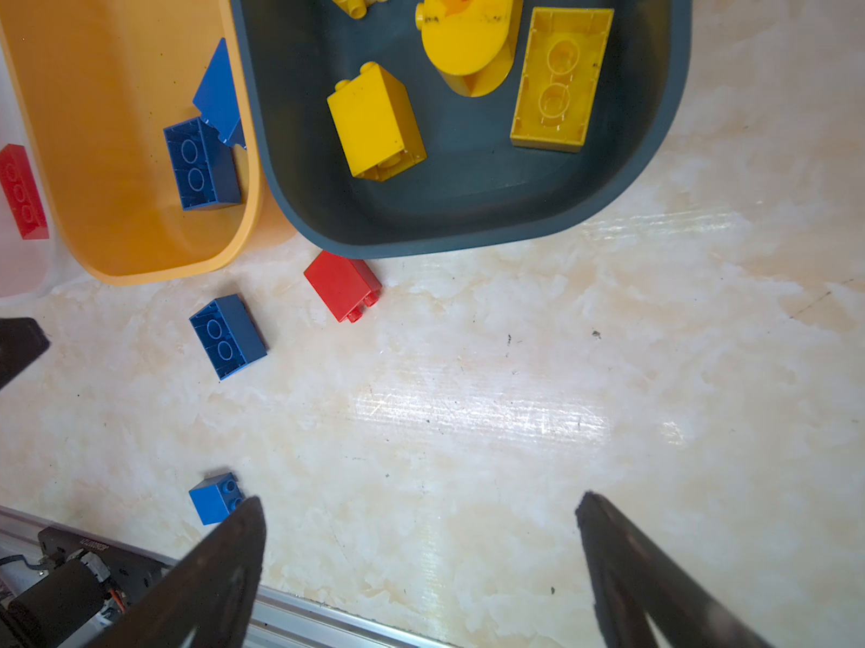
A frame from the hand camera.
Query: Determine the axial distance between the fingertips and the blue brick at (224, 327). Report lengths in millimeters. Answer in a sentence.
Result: Projected onto the approach axis, the distance from the fingertips to the blue brick at (224, 327) comes to 165 mm.
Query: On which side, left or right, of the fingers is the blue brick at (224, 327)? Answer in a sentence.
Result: The blue brick at (224, 327) lies to the gripper's left.
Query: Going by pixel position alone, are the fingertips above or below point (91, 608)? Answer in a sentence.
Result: In the image, the fingertips are above point (91, 608).
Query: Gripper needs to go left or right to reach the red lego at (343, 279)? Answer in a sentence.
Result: Measured against the claw, the red lego at (343, 279) lies left.
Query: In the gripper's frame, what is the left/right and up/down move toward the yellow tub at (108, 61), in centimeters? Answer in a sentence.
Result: The sideways and vertical offset from the gripper's axis to the yellow tub at (108, 61) is 21.2 cm left and 11.8 cm up.
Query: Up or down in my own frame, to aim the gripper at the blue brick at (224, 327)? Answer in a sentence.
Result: In the gripper's own frame, the vertical direction toward the blue brick at (224, 327) is down.
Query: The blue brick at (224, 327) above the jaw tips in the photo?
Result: Yes.
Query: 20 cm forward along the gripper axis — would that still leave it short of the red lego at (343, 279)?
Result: no
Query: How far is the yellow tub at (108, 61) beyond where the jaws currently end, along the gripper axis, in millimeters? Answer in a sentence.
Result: In the pointing direction, the distance still to close between the jaws and the yellow tub at (108, 61) is 236 mm.
